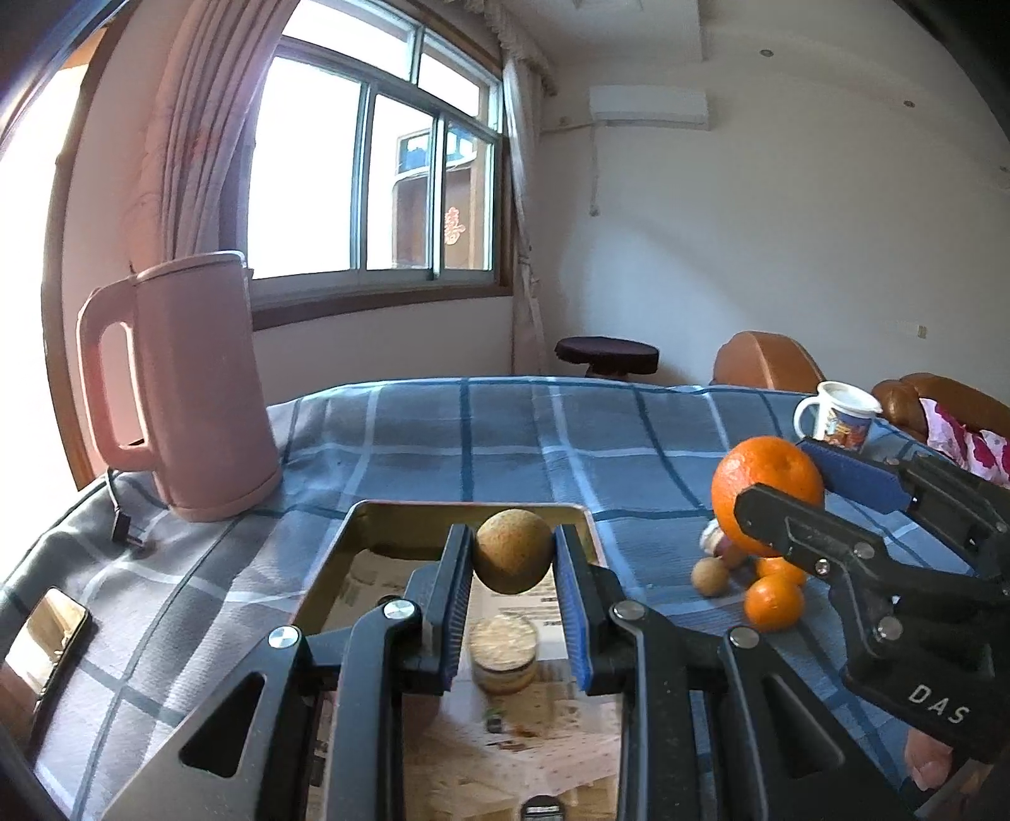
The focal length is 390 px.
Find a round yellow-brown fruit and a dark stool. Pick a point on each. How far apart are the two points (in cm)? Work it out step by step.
Round yellow-brown fruit: pixel (513, 554), depth: about 10.6 cm
Dark stool: pixel (608, 357), depth: about 209.0 cm
Difference in the image plane: about 72.5 cm
Depth difference = 209.0 - 10.6 = 198.4 cm
Straight-line distance = sqrt(difference in the image plane^2 + depth difference^2) = sqrt(72.5^2 + 198.4^2) = 211.2 cm
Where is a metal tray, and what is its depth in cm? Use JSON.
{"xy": [387, 528], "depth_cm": 24.7}
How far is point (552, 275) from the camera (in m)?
2.569
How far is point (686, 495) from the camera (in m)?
0.337
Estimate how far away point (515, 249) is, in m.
2.323
